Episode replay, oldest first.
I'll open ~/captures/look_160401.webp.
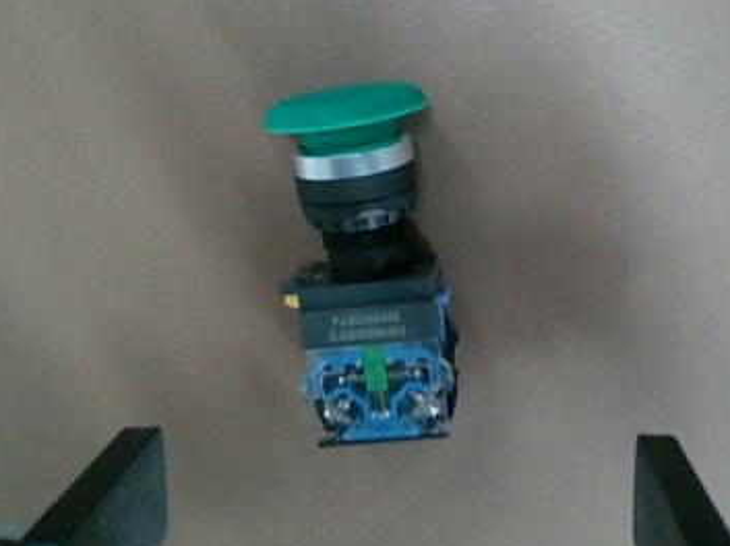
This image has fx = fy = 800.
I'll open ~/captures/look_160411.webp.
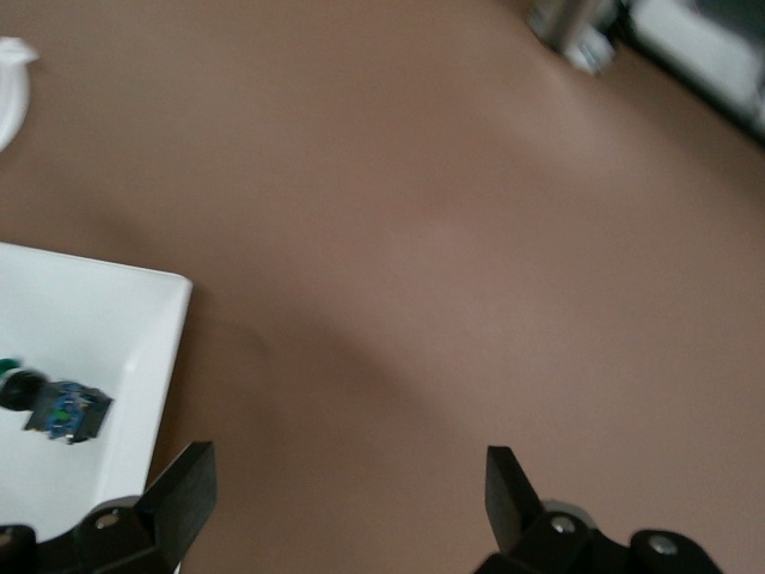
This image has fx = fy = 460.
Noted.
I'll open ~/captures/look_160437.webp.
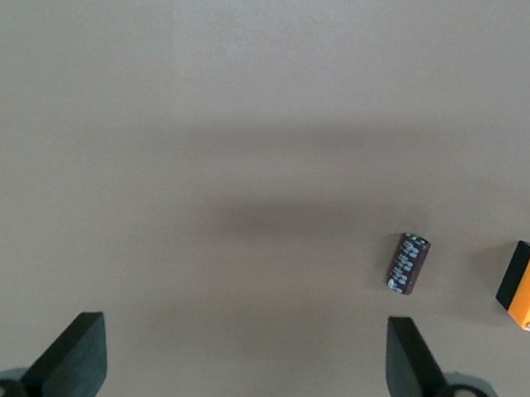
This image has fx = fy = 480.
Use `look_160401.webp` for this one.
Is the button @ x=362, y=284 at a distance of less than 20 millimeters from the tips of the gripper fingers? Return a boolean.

false

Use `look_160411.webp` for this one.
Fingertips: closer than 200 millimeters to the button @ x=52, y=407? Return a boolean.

false

